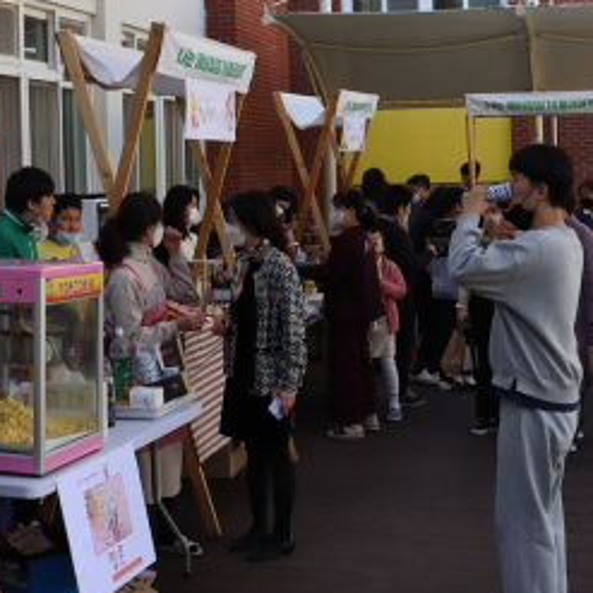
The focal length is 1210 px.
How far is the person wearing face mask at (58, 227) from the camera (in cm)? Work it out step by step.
Endpoints: (61, 194), (59, 260)
Real size ≈ 40.1 cm
Size in the image = √((61 − 59)² + (260 − 194)²) = 66 px
Depth = focal length × real size ÷ size in the image = 1210 × 40.1 ÷ 66 = 735.2 cm
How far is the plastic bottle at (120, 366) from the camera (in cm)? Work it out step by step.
Endpoints: (117, 326), (124, 405)
Real size ≈ 36.9 cm
Size in the image = √((124 − 117)² + (405 − 326)²) = 79 px
Depth = focal length × real size ÷ size in the image = 1210 × 36.9 ÷ 79 = 565.2 cm
